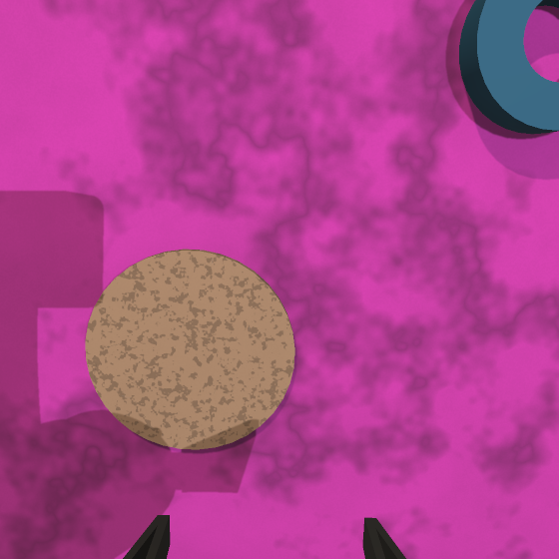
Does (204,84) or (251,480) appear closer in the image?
(204,84)

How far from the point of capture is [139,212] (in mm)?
221

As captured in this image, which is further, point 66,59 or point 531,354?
point 531,354

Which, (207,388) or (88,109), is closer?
(88,109)

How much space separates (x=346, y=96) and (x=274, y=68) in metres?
0.032

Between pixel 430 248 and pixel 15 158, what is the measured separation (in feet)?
0.588

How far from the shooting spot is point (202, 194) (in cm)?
22.0

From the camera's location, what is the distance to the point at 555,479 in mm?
248

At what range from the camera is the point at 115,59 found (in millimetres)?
209

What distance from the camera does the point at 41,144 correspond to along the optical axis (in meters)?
0.215

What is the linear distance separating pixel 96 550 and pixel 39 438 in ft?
0.208

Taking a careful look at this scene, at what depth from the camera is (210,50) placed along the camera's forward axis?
208 mm

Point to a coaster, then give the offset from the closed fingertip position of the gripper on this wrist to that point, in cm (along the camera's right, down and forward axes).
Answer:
(190,349), offset (-3.6, -3.5, 9.3)

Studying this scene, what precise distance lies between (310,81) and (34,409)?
0.190 m

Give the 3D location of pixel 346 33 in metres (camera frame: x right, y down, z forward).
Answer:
(0.027, -0.098, 0.207)

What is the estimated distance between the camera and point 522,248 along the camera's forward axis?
0.226 metres

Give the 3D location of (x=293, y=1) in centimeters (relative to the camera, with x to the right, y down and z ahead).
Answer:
(0.6, -11.0, 20.5)

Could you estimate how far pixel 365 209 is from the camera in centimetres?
22.2
